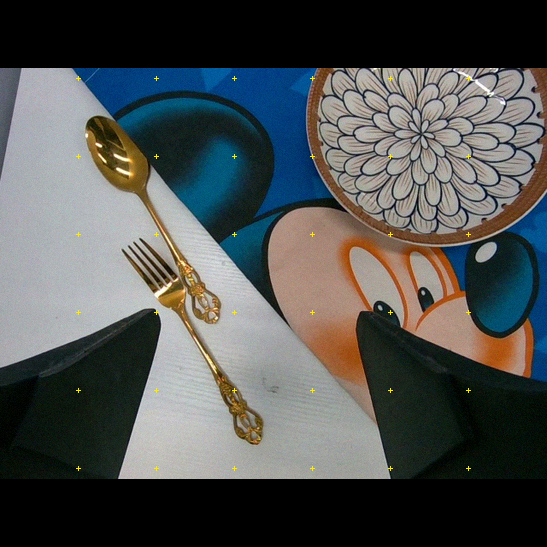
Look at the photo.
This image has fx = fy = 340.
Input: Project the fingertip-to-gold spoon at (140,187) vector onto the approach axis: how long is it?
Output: ~172 millimeters
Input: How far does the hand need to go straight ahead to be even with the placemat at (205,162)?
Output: ~189 millimeters
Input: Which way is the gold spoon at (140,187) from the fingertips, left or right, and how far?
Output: 112 millimeters to the left
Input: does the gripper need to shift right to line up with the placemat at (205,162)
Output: nope
